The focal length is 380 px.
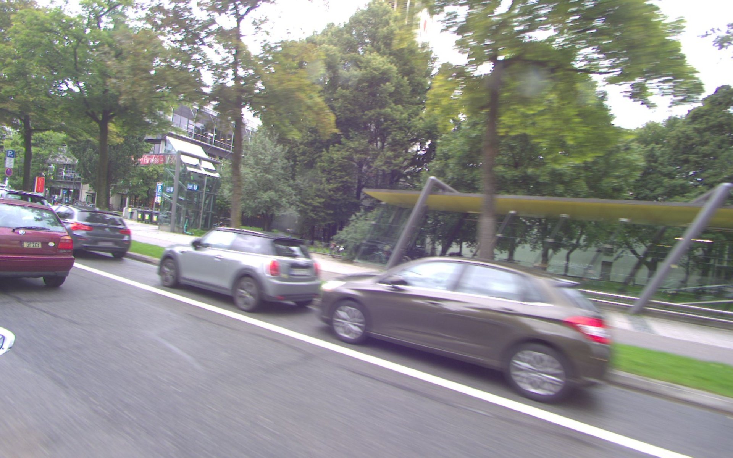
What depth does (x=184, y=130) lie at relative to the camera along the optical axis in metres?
17.2

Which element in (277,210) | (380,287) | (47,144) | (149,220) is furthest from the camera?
(47,144)

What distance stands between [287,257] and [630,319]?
10.0 meters

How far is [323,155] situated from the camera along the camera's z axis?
28.4m

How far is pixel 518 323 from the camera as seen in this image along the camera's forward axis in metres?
4.43

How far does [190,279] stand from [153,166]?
51907 mm

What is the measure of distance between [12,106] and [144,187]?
1404 inches

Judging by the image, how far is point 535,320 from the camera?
4382 millimetres

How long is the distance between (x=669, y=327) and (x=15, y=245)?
14.3 meters

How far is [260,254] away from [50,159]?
75.7 metres

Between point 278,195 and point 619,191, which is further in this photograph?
point 278,195

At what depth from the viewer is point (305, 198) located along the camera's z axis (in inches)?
1096

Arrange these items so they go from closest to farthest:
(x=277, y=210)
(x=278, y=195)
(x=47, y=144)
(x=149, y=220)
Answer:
(x=277, y=210) < (x=278, y=195) < (x=149, y=220) < (x=47, y=144)

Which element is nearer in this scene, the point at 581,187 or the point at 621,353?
the point at 621,353

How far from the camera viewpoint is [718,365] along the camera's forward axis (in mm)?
6557

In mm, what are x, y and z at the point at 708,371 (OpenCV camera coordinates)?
(5521, 2068, 6108)

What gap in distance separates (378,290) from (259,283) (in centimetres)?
241

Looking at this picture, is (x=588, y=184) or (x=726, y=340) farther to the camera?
(x=588, y=184)

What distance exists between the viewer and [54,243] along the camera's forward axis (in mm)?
5644

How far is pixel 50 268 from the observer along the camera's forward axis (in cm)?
561

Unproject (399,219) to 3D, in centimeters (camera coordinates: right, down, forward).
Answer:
(156, -95, 1892)

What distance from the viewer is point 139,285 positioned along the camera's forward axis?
25.7 ft

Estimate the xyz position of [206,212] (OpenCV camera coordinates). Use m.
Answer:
(-12.15, -1.95, 28.31)
